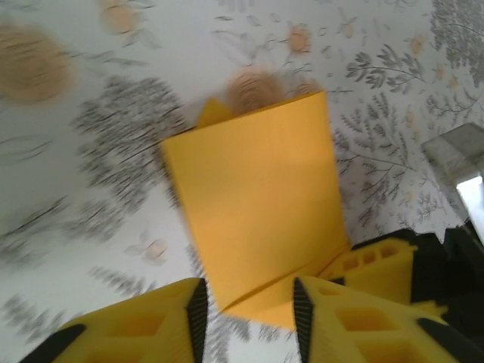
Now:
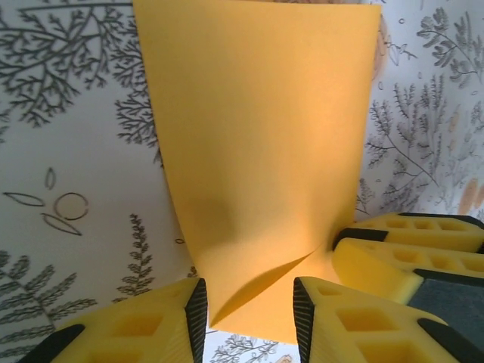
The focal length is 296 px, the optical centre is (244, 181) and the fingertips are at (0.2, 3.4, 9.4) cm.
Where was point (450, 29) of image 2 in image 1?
[375, 61]
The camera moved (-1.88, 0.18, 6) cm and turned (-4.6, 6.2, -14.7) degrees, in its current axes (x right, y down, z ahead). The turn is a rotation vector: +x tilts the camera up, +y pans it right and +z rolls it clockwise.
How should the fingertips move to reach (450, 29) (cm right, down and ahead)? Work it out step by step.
Match in image 1: (375, 61)
Lens distortion: small
Without the rotation = (375, 61) rotated by (4.6, -6.2, 14.7) degrees = (370, 72)
Disparity in x = 370 - 450 = -80 px
Pixels from centre = 370 - 244 = 126 px
Depth = (focal length * move right - pixels from centre * move ahead) / disparity = (296 * (-1.88) - 126 * 6) / (-80) = (-556.48 - 756) / (-80) = -1312.48 / (-80) = 16.4 cm
Right of the camera ≈ 11.6 cm
Down from the camera ≈ -8.6 cm
From the fingertips = (right, down, depth) - fingertips = (11.6, -8.6, 16.4) - (0.2, 3.4, 9.4) = (11.4, -12.0, 7.0) cm
Would closing now pinch that exact spot? no
